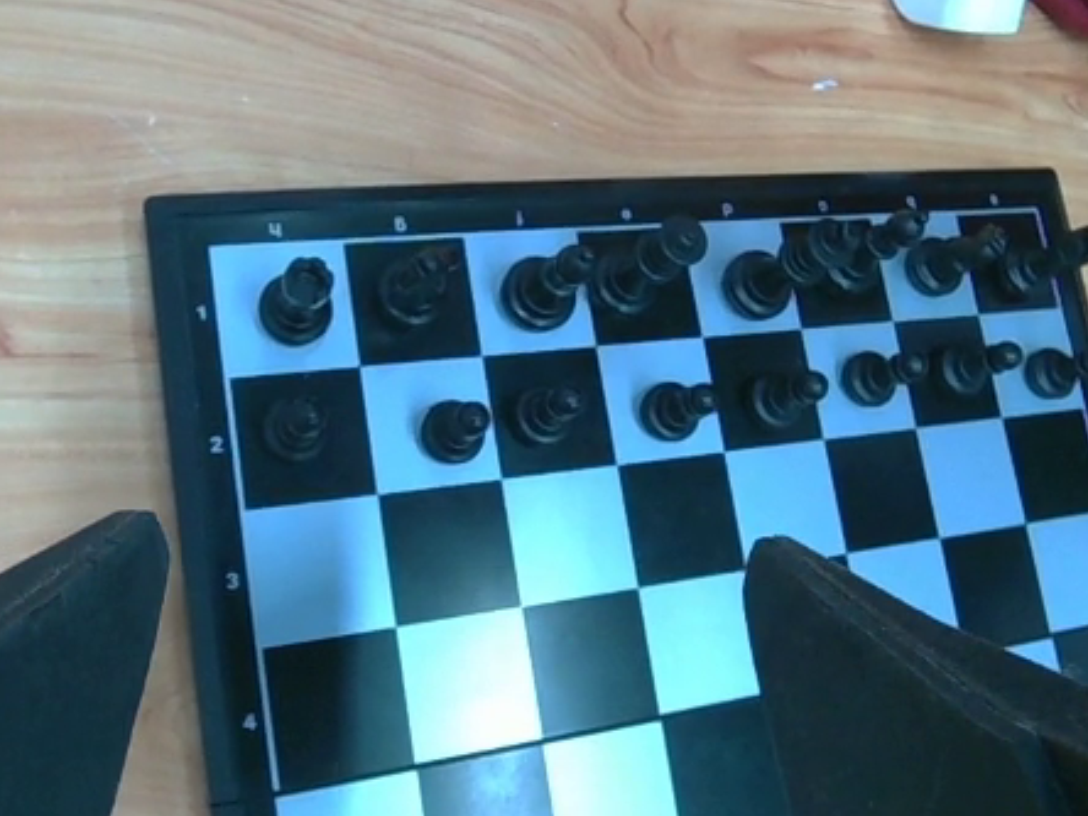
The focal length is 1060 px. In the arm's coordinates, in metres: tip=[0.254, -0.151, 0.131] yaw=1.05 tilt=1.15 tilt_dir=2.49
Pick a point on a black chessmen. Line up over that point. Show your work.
Black chessmen: at (295, 309)
Spot straight below the gripper: (328, 606)
Offset right in the picture ~ -0.014 m
Offset up in the picture ~ 0.063 m
Picture right, in the arm's axes = (cos(yaw), sin(yaw)) = (cos(1.05), sin(1.05)) = (0.498, 0.867)
Picture up, in the arm's axes = (-sin(yaw), cos(yaw)) = (-0.867, 0.498)
Move = offset right * picture right + offset up * picture up = -0.014 * (0.498, 0.867) + 0.063 * (-0.867, 0.498) = (-0.062, 0.019) m
Goal = tip + move = (0.254, -0.151) + (-0.062, 0.019) = (0.192, -0.132) m
Length of the move = sqrt((-0.062)**2 + 0.019**2) = 0.065 m
Already lined up (within 0.02 m)? 0.065 >= 0.02, so no
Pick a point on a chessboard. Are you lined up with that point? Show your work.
Chessboard: at (540, 385)
Spot straight below the gripper: (328, 606)
Offset right in the picture ~ 0.051 m
Offset up in the picture ~ 0.057 m
Picture right, in the arm's axes = (cos(yaw), sin(yaw)) = (cos(1.05), sin(1.05)) = (0.498, 0.867)
Picture up, in the arm's axes = (-sin(yaw), cos(yaw)) = (-0.867, 0.498)
Move = offset right * picture right + offset up * picture up = 0.051 * (0.498, 0.867) + 0.057 * (-0.867, 0.498) = (-0.024, 0.073) m
Goal = tip + move = (0.254, -0.151) + (-0.024, 0.073) = (0.230, -0.078) m
Length of the move = sqrt((-0.024)**2 + 0.073**2) = 0.077 m
Lined up (within 0.02 m)? 0.077 >= 0.02, so no
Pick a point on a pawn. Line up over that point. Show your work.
Pawn: at (1052, 371)
Spot straight below the gripper: (328, 606)
Offset right in the picture ~ 0.208 m
Offset up in the picture ~ 0.076 m
Picture right, in the arm's axes = (cos(yaw), sin(yaw)) = (cos(1.05), sin(1.05)) = (0.498, 0.867)
Picture up, in the arm's axes = (-sin(yaw), cos(yaw)) = (-0.867, 0.498)
Move = offset right * picture right + offset up * picture up = 0.208 * (0.498, 0.867) + 0.076 * (-0.867, 0.498) = (0.038, 0.218) m
Goal = tip + move = (0.254, -0.151) + (0.038, 0.218) = (0.292, 0.067) m
Length of the move = sqrt(0.038**2 + 0.218**2) = 0.221 m
Already lined up (within 0.02 m)? 0.221 >= 0.02, so no
